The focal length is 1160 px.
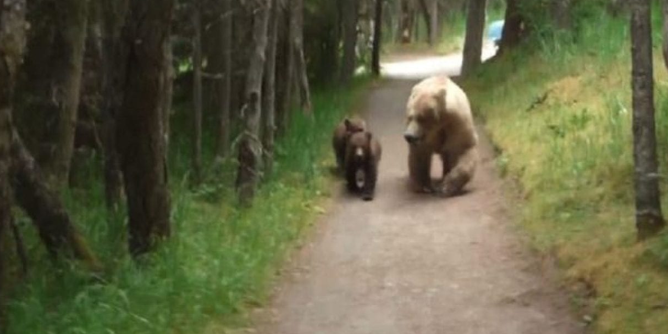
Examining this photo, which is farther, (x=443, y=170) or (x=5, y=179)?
(x=443, y=170)

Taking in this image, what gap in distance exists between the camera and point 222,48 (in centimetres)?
1501

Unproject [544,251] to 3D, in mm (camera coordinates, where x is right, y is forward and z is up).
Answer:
(1815, 9955, -727)

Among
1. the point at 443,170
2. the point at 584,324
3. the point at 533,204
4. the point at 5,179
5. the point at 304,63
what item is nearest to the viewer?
the point at 5,179

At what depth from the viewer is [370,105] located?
23.2m

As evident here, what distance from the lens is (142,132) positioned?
8873 millimetres

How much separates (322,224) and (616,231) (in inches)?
141

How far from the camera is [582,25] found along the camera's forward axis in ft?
67.5

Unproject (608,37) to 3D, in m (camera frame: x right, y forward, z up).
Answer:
(4.47, 18.79, 2.11)

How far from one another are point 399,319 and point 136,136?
8.01 feet

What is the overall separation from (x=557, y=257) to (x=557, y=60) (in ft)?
33.8

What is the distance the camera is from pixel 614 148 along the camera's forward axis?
12.0 m

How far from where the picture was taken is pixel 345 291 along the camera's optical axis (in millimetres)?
9378

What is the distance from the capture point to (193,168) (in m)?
13.4

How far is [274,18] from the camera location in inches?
530

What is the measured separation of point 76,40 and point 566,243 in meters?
4.87

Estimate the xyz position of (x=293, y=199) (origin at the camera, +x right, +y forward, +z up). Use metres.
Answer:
(-0.45, 12.75, -0.35)

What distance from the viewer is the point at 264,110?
13971 millimetres

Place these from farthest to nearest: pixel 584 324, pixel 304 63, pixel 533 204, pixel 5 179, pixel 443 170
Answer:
pixel 304 63
pixel 443 170
pixel 533 204
pixel 584 324
pixel 5 179

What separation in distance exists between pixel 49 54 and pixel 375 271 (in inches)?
170

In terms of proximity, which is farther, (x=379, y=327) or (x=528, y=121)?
(x=528, y=121)

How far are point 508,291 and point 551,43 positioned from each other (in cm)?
1232

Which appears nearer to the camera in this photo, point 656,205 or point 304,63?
point 656,205
